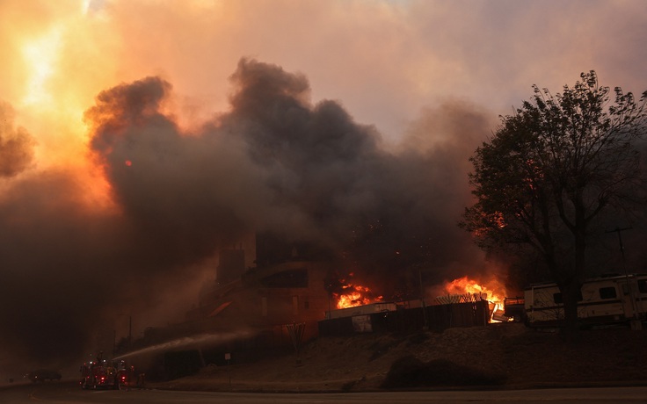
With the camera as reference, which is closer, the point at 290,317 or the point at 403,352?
the point at 403,352

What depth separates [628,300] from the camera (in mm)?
29391

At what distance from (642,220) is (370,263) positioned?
28.3 m

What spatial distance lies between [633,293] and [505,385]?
11.1 metres

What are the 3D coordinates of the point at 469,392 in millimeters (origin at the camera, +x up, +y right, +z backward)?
(-8468, 6512, -23109)

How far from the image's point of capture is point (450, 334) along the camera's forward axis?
3803 cm

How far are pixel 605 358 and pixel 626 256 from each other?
26010 millimetres

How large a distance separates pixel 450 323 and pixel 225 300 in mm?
38350

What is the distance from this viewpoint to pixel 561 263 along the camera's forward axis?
140 ft

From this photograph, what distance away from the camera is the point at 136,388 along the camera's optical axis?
141 feet

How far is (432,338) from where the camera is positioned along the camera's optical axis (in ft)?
128

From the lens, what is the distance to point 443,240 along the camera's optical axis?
6028 cm

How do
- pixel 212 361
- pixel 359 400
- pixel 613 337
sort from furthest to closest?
pixel 212 361 > pixel 613 337 > pixel 359 400

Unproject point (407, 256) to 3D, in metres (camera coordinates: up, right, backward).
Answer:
(-6.39, 9.76, -60.41)

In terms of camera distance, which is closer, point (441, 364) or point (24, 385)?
point (441, 364)

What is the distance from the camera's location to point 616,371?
2331 cm

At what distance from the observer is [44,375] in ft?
216

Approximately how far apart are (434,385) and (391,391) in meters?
2.32

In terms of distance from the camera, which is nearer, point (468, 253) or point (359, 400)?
point (359, 400)

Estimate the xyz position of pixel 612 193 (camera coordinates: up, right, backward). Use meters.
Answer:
(0.43, 15.01, -27.00)

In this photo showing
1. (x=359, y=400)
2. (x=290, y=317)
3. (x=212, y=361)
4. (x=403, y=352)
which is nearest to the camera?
(x=359, y=400)

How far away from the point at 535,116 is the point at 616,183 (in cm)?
551

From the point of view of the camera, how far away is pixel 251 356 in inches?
2165
